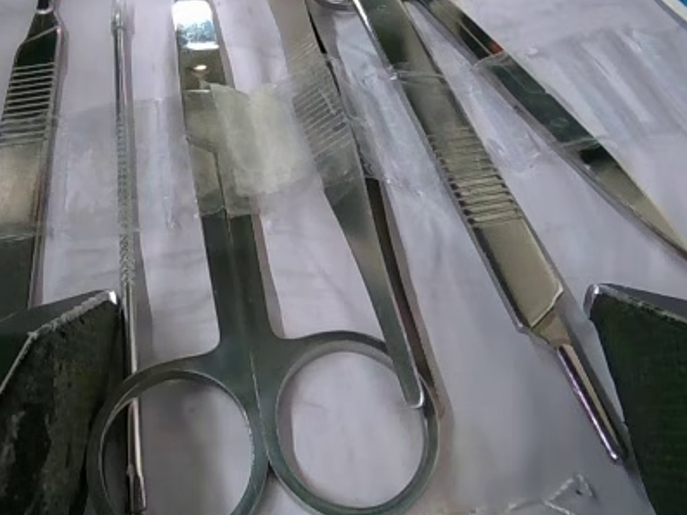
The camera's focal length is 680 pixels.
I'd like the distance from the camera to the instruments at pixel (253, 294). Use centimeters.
10.7 centimeters, roughly.
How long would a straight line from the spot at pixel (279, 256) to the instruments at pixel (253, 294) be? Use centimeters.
approx 0.9 centimeters
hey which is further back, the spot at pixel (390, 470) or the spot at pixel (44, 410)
The spot at pixel (390, 470) is the more distant one.
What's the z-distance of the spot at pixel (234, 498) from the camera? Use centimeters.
I'd say 8.9 centimeters.
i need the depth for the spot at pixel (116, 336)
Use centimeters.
It's about 9.7 centimeters away.
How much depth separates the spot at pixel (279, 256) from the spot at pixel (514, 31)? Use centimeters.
Approximately 4.7 centimeters.
